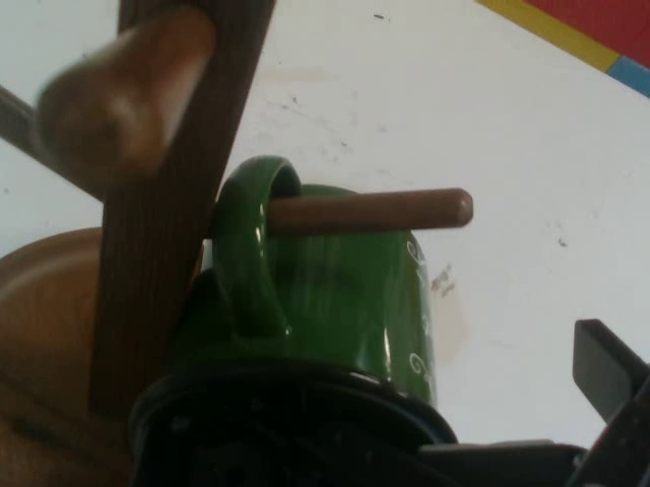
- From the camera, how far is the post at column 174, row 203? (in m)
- 0.132 metres.
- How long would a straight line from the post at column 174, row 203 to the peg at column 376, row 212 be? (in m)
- 0.044 metres.
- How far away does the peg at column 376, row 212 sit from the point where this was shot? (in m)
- 0.138 metres.
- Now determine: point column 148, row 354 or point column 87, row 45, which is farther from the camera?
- Point column 87, row 45.
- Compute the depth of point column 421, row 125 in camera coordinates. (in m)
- 0.423 metres.
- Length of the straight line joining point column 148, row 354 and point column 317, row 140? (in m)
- 0.222 metres.
